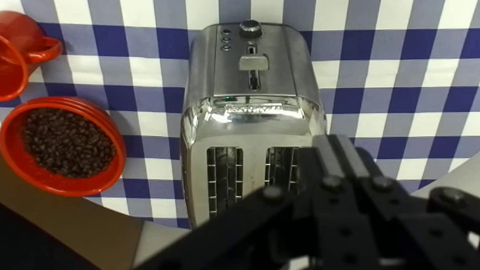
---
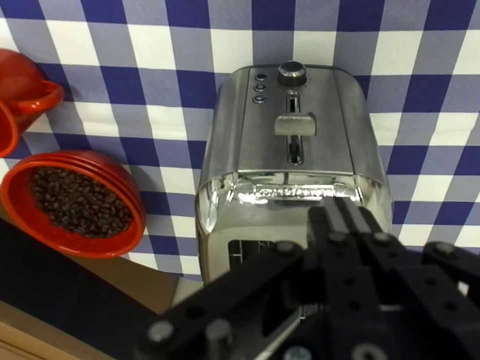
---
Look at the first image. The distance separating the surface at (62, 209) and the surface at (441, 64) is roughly 939 mm.
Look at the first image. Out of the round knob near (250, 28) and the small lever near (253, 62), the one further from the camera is the round knob.
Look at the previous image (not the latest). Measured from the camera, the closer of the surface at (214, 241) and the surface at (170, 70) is the surface at (214, 241).
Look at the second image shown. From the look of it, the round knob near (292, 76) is 317 mm from the camera.
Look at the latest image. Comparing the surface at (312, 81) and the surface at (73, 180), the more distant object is the surface at (73, 180).
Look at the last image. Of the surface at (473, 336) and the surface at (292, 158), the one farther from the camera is the surface at (292, 158).
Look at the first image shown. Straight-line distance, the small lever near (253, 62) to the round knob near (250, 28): 88 mm.
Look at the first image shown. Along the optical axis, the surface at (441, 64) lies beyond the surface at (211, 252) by 447 mm.
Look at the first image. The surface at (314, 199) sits 120 mm from the camera.
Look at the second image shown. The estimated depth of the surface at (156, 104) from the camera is 419 mm.
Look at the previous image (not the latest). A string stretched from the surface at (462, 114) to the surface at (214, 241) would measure 587 mm.
